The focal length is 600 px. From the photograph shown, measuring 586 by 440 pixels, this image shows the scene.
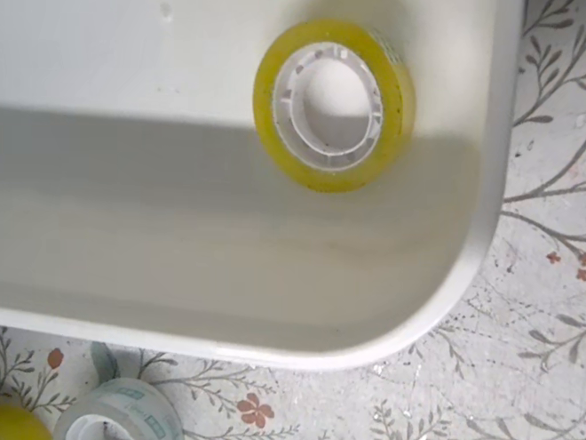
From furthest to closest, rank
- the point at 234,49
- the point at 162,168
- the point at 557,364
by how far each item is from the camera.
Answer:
the point at 162,168
the point at 234,49
the point at 557,364

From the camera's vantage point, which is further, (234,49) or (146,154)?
(146,154)

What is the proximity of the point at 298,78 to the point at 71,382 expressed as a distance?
165 mm

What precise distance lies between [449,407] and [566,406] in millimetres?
42

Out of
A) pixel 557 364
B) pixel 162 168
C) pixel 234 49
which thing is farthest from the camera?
pixel 162 168

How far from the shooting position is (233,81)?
215 mm

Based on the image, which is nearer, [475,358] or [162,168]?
[475,358]

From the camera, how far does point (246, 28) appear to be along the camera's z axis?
208 millimetres

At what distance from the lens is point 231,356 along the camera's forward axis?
16.1cm

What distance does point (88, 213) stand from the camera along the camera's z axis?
0.25m

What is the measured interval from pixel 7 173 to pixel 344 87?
141 mm

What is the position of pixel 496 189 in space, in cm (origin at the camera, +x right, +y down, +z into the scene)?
(4.5, -0.6, 12.4)

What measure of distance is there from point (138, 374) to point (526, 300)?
0.16 meters

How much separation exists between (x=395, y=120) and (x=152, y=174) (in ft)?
0.33

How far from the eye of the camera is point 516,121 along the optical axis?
0.592 ft

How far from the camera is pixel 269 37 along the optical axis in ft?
0.68

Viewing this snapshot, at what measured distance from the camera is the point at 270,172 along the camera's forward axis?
216 mm

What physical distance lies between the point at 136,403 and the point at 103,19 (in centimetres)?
13.5

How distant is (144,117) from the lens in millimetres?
232

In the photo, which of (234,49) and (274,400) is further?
(274,400)

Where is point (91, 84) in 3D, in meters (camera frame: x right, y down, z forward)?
(-0.068, -0.045, 0.238)

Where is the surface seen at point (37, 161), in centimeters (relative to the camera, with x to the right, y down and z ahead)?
(-9.2, -2.1, 25.6)

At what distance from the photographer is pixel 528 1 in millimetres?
171
